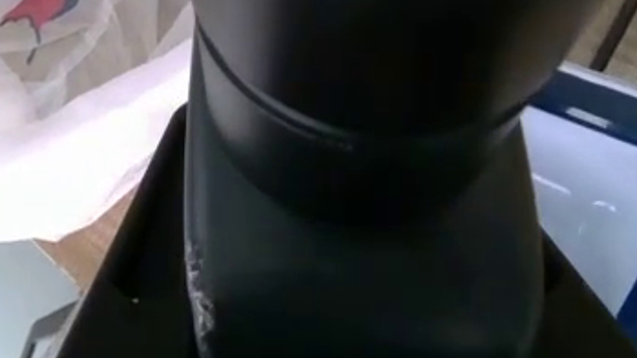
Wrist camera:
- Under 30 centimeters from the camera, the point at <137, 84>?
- Yes
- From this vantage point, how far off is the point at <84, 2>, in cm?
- 31.0 centimeters
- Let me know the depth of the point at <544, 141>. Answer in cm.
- 19.1 centimeters
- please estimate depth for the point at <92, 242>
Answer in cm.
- 28.8 centimeters
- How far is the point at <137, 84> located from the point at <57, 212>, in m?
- 0.084 meters
